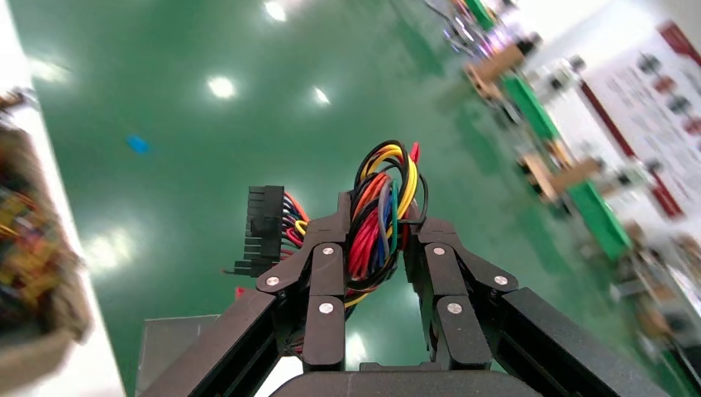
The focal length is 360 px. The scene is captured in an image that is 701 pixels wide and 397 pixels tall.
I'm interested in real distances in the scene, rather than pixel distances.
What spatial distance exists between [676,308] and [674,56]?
588.6cm

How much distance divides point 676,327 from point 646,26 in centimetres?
700.1

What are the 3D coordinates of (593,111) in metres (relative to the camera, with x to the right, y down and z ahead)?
(6.493, -2.462, 9.629)

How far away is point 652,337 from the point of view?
7.369 m

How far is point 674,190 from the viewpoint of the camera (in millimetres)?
8762

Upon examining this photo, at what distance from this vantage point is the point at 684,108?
8541 mm

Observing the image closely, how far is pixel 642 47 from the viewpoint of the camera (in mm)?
8823

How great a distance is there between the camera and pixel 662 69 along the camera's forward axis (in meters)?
8.674

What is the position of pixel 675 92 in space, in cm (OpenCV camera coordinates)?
(777.1, -265.7, 860.0)

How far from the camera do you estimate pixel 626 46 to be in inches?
354.29

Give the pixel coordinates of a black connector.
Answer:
(264,227)

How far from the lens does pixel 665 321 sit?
23.536ft

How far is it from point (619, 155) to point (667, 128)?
43.54 inches

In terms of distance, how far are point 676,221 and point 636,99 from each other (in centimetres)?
317.9

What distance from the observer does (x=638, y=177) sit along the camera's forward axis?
709.2 centimetres
